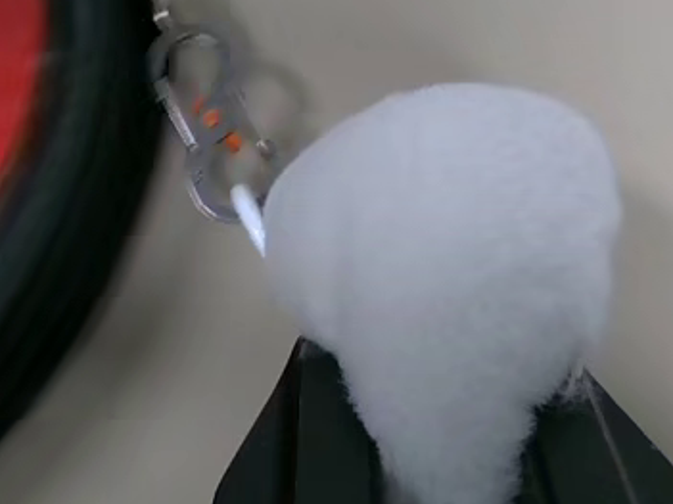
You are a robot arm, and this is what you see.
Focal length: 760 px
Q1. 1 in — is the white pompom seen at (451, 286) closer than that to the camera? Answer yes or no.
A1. no

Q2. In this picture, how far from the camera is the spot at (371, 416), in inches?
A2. 2.7

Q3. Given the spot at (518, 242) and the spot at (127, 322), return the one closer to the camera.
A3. spot at (518, 242)

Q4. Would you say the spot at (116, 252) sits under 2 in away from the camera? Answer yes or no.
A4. no

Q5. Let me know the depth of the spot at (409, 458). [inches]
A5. 2.6

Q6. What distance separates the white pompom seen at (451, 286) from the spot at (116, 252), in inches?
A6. 3.1

